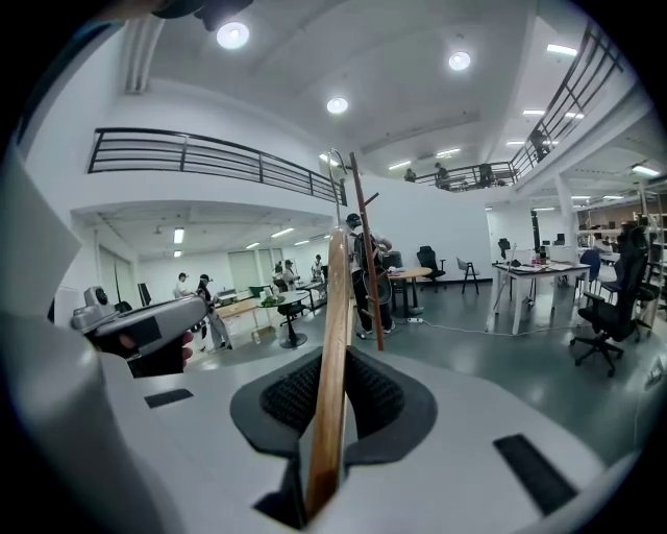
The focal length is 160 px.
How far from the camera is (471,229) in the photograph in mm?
3632

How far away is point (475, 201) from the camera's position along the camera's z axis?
3472 millimetres

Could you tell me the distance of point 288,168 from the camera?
3.568 meters

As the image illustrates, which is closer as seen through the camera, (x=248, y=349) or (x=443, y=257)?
(x=248, y=349)

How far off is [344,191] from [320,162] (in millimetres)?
1315

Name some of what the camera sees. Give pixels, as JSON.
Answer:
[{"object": "coat stand", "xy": [367, 251]}, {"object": "hanger", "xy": [331, 356]}]

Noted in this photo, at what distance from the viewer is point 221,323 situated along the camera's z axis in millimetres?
2935

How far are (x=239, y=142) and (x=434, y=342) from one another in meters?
5.016

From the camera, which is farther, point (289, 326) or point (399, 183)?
point (399, 183)

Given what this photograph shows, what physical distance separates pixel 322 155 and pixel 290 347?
5812mm

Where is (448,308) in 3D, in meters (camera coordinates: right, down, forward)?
(2.215, 0.783, 2.659)

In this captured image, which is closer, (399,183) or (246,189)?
(246,189)

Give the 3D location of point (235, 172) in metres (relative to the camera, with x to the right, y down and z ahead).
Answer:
(-2.014, -1.914, 2.542)

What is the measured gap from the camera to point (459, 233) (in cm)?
383.4

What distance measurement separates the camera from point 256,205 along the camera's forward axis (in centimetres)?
291.6

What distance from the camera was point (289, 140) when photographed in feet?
11.958

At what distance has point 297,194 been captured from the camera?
3.668 meters

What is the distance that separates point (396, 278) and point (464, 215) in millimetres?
3497
